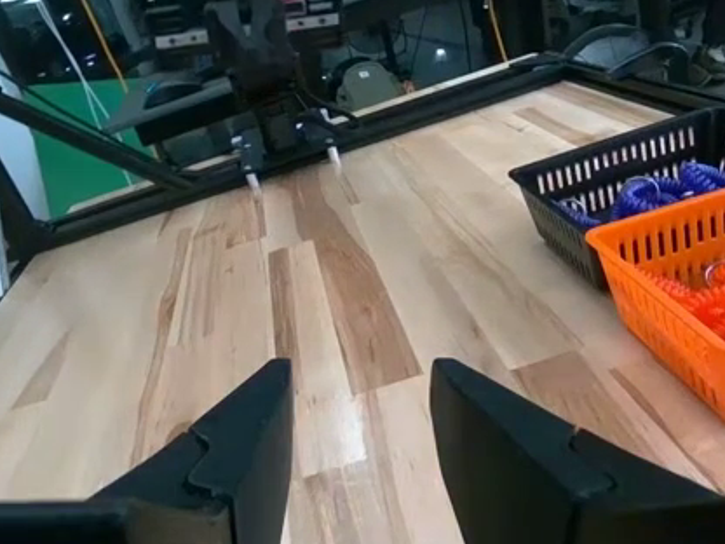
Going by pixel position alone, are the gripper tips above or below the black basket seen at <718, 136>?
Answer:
The gripper tips appear below the black basket seen at <718, 136> in the picture.
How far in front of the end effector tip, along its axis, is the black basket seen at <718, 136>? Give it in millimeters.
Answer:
About 306 mm, forward only.
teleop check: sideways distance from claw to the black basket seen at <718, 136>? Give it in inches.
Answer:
11 in to the right.
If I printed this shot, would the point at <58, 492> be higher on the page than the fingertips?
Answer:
No.
